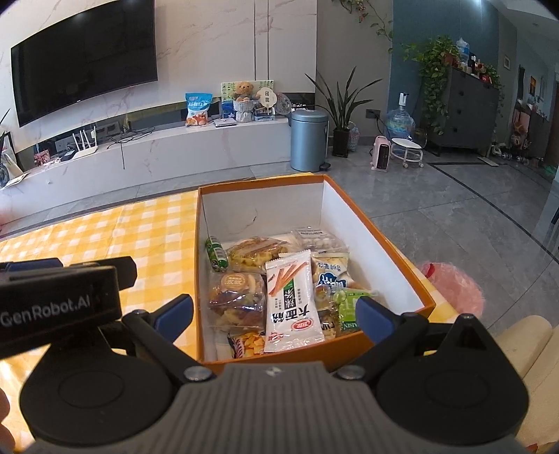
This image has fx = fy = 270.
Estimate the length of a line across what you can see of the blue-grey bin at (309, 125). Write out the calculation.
Actual span ≈ 24.3 cm
Edge pixels: (291, 140), (327, 141)
Span in pixels = √((327 − 291)² + (141 − 140)²) = 36 px
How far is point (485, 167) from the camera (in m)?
2.190
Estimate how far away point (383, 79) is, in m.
2.009
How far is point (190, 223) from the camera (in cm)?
47.4
